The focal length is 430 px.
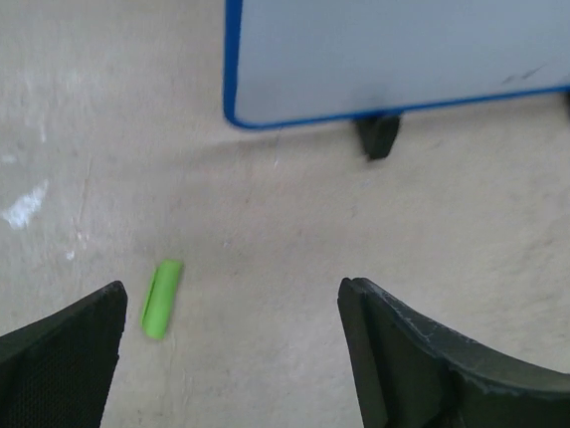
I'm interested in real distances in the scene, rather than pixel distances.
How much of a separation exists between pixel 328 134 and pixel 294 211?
5.0cm

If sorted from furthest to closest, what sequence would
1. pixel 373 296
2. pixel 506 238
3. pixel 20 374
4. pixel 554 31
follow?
pixel 506 238 > pixel 554 31 > pixel 373 296 > pixel 20 374

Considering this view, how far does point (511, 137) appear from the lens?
0.920 ft

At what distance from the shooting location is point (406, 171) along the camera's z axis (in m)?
0.264

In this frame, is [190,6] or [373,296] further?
[190,6]

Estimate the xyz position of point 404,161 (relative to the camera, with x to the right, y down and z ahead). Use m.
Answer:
(0.072, -0.032, 0.264)

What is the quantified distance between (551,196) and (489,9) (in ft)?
0.519

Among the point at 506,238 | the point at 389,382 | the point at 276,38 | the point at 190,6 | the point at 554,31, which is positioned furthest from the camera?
the point at 506,238

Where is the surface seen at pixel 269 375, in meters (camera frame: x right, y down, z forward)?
(-0.009, 0.092, 0.244)

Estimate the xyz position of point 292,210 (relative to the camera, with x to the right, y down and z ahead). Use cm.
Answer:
(0.4, -0.2, 24.9)

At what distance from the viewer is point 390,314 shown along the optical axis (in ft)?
0.374

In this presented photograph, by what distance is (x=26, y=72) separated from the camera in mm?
219

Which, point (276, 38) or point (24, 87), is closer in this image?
point (276, 38)

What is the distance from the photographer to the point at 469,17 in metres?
0.180

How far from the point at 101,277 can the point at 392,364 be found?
176 mm

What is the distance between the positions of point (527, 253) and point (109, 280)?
0.257 m

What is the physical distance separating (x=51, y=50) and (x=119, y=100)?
44 millimetres

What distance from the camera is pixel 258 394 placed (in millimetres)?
242

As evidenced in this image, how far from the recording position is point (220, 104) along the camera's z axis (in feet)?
0.791

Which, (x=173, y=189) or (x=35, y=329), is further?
(x=173, y=189)

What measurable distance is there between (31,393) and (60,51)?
20.3 cm

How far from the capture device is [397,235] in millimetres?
262

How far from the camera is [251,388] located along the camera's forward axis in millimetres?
242
